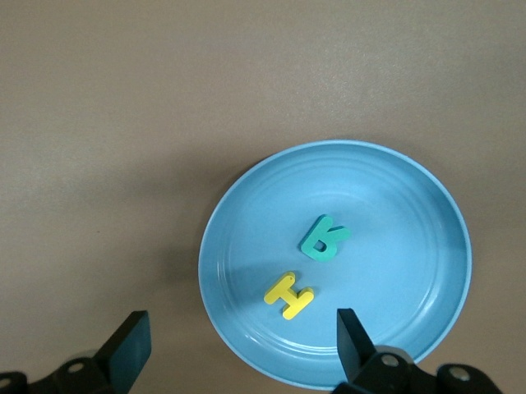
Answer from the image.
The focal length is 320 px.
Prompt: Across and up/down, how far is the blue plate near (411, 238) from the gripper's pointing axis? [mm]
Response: right 123, up 20

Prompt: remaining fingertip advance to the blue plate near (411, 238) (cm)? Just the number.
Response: 7.9

